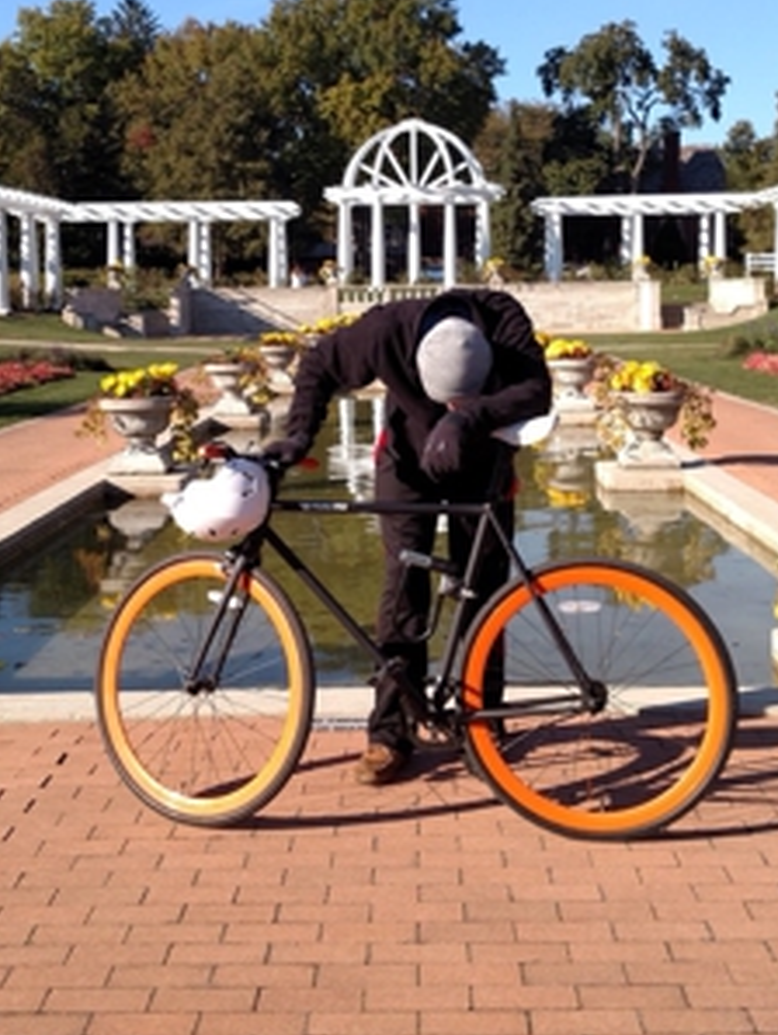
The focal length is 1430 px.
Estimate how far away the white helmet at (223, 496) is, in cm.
439.1
